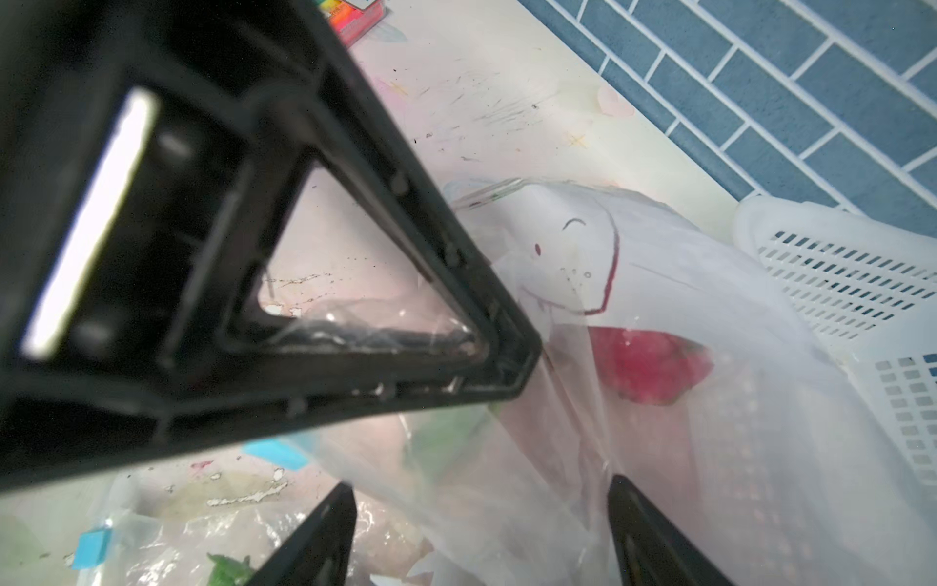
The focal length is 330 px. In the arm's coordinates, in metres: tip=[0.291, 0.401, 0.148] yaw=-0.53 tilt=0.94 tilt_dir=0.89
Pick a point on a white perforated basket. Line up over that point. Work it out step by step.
White perforated basket: at (854, 269)
Where the gripper would land: (434, 485)
Offset right in the picture ~ 0.308 m
Offset up in the picture ~ 0.140 m
Picture right, in the arm's axes = (cos(yaw), sin(yaw)) = (cos(-0.53), sin(-0.53)) = (0.863, -0.506)
Picture up, in the arm's axes = (-sin(yaw), cos(yaw)) = (0.506, 0.863)
Move = offset right * picture right + offset up * picture up = 0.308 * (0.863, -0.506) + 0.140 * (0.506, 0.863) = (0.337, -0.035) m
Goal = tip + move = (0.291, 0.401) + (0.337, -0.035) = (0.628, 0.366) m
Length of the move = sqrt(0.337**2 + (-0.035)**2) = 0.339 m
Lined up to begin with (within 0.02 m)? 0.339 >= 0.02, so no
